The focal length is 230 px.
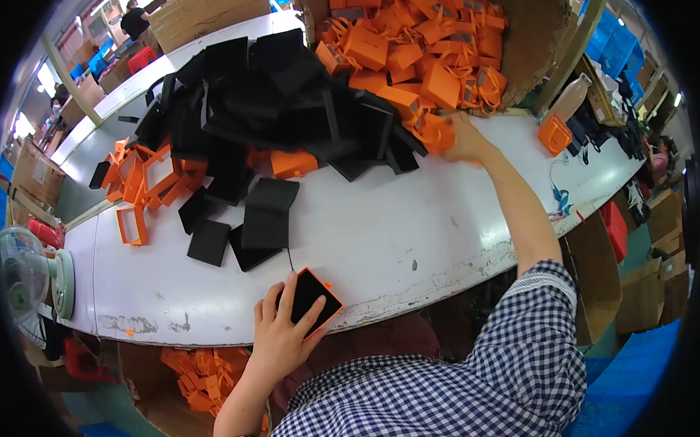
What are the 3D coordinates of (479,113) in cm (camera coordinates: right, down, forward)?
(36.4, -29.2, 52.3)

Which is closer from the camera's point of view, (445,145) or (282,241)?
(282,241)

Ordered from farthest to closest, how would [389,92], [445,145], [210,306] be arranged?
[445,145] > [389,92] > [210,306]

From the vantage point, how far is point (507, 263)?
396 millimetres

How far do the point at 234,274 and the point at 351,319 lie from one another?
0.738ft

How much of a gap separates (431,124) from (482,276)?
33.8 centimetres

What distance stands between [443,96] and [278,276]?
529 millimetres

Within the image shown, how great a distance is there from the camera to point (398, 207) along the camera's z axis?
0.43 meters

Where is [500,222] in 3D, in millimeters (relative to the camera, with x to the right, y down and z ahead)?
(329, 12, 428)

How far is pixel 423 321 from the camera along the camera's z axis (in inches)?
18.73

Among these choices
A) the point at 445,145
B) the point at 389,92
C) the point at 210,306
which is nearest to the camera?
the point at 210,306

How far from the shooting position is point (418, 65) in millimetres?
487

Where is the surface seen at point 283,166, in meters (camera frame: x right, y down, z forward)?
(-0.129, -0.100, 0.427)

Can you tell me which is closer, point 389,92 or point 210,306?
point 210,306

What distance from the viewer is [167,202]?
1.255ft

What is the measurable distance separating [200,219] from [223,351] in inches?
20.48

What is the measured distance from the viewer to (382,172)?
1.504ft

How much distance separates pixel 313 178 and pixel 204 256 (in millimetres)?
270

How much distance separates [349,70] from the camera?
1.484 ft

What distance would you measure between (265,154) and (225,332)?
0.36 meters

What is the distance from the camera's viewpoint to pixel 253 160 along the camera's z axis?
422 millimetres

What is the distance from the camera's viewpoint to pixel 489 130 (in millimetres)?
521
